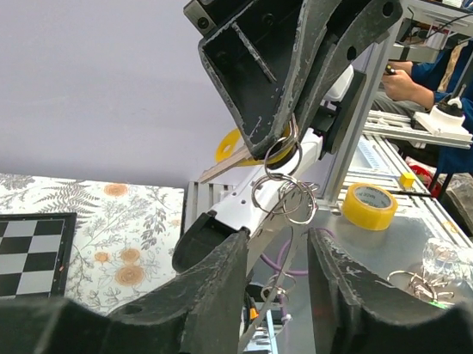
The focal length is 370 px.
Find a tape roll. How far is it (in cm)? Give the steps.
Pixel: (369, 204)
Opposite edges: (346, 197), (393, 217)
Size in pixels = √((393 - 346)² + (217 - 197)²) = 51 px
True size ≈ 10.0 cm
Depth = focal length · true size / size in pixels = 370 · 10.0 / 51 = 72.5 cm
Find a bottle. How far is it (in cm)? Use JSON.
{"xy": [455, 262], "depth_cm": 65.3}
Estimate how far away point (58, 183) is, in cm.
66.1
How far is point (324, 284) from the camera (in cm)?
9.8
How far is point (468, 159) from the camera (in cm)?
136.6
